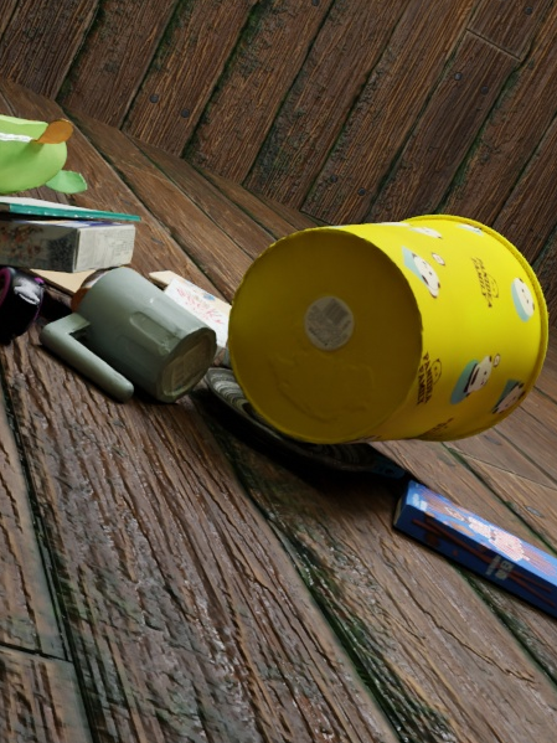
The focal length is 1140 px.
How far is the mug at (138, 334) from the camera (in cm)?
99.3
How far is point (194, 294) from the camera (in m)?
1.409
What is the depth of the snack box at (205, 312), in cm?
126.0
